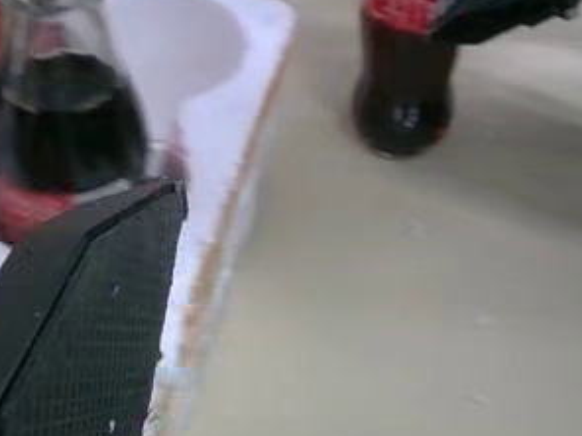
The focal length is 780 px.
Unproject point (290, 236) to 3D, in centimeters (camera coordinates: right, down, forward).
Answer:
(0.0, 0.9, 37.2)

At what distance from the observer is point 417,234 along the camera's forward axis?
38.0 cm

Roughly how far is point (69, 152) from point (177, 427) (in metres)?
0.13

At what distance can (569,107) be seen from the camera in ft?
1.49

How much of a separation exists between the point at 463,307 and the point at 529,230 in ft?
0.21

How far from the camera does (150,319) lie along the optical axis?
0.09 meters

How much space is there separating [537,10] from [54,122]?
0.24m

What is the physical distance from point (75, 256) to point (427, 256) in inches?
12.13

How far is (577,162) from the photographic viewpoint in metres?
0.42

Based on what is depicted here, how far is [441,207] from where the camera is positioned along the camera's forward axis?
15.47 inches

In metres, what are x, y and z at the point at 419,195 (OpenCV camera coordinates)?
(0.066, -0.012, 0.397)

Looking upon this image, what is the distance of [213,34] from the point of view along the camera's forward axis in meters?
0.32

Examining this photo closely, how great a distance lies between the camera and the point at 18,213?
0.782 ft

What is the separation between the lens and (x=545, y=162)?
42.0 centimetres

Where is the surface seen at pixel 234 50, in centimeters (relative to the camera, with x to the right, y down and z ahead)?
(-2.2, -6.8, 31.3)

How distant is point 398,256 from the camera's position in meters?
0.37

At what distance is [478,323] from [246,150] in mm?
144

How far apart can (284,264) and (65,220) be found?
10.97 inches
